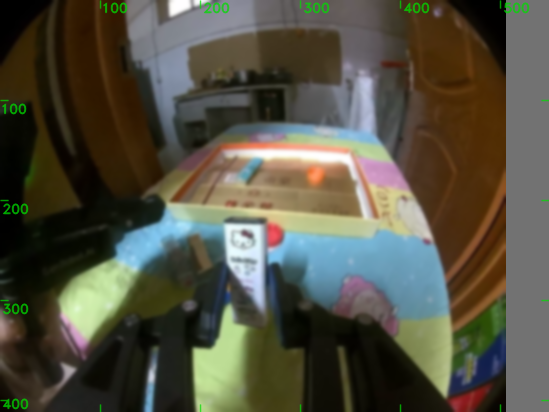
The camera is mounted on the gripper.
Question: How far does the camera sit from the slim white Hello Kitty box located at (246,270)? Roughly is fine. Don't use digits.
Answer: One hundred fourteen millimetres.

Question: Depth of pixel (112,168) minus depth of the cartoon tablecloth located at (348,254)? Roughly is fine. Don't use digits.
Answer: Ninety-one millimetres.

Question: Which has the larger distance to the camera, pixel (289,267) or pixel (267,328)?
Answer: Pixel (289,267).

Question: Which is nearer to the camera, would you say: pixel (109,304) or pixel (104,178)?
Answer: Pixel (109,304).

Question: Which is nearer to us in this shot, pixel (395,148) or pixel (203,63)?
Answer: Pixel (395,148).

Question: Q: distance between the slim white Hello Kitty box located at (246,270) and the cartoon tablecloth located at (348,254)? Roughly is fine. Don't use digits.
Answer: One hundred fifty-five millimetres.

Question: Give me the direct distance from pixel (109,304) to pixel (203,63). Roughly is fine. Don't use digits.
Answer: Two thousand six hundred three millimetres.

